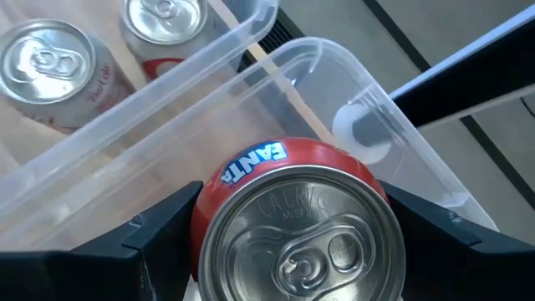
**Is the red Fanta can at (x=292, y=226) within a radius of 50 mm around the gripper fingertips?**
Yes

